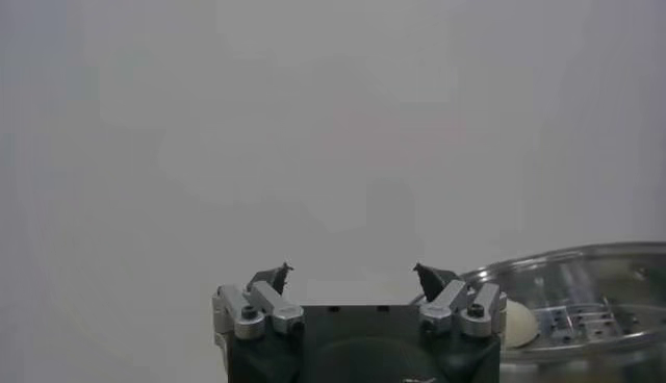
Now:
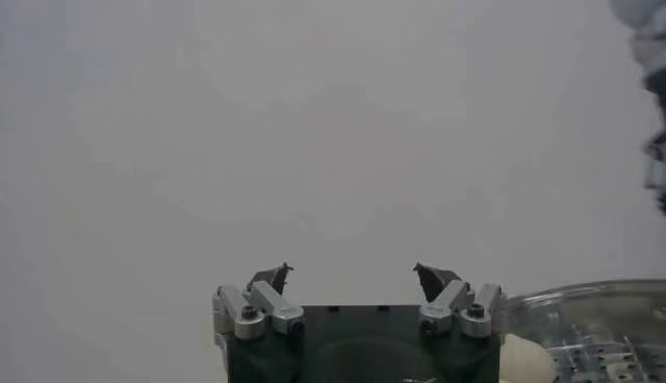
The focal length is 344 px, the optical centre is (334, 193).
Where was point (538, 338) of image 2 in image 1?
[523, 299]
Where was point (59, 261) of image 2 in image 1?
[49, 227]
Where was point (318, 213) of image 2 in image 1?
[311, 181]
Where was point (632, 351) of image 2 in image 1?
[609, 310]
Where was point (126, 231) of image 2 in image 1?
[117, 197]
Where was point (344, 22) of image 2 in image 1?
out of view
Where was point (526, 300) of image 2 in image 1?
[512, 264]
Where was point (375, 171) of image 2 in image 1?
[368, 139]
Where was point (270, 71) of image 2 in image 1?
[262, 35]
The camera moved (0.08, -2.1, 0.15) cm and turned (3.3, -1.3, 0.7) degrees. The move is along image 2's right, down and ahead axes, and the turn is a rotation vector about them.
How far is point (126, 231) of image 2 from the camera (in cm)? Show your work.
In image 1: (117, 197)
Lens distortion: small
Corrected for the turn = (117, 197) rotated by (-3.3, 1.3, -0.7) degrees = (127, 219)
Parallax in y = 219 - 231 = -12 px
Pixels from centre = 219 - 193 = 26 px
Depth = (focal length * move down - pixels from centre * move ahead) / parallax = (344 * (-2.1) - 26 * 0.15) / (-12) = (-722.4 - 3.9) / (-12) = -726.3 / (-12) = 60.5 cm
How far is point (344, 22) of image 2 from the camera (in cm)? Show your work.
In image 1: out of view, so can't triangulate
Depth: about 61.1 cm
